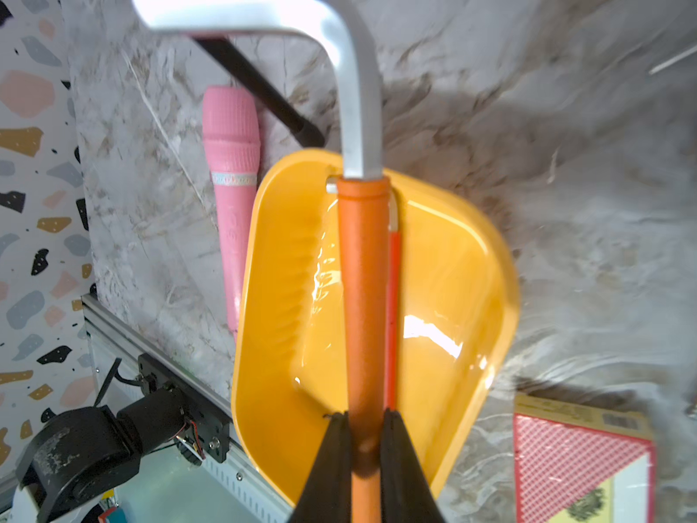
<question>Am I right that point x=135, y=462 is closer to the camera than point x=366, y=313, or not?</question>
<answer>Nope.</answer>
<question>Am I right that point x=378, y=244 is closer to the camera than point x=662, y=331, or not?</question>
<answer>Yep.</answer>
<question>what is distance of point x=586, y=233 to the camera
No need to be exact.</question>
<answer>Approx. 15 cm.</answer>
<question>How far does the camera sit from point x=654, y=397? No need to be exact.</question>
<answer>Approx. 15 cm.</answer>
